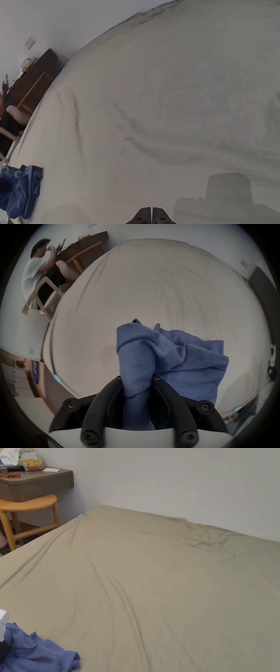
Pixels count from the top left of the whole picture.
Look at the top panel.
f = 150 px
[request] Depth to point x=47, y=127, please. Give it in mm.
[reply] The estimated depth of point x=47, y=127 from the camera is 543 millimeters.
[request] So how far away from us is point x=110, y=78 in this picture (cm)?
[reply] The camera is separated from point x=110, y=78 by 47.7 centimeters.
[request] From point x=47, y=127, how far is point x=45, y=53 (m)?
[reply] The segment joining point x=47, y=127 and point x=45, y=53 has a length of 1.317 meters.
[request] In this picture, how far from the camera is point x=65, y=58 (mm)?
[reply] Point x=65, y=58 lies at roughly 1570 millimeters from the camera.
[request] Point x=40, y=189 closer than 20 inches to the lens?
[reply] yes
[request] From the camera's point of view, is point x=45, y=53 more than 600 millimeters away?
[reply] yes
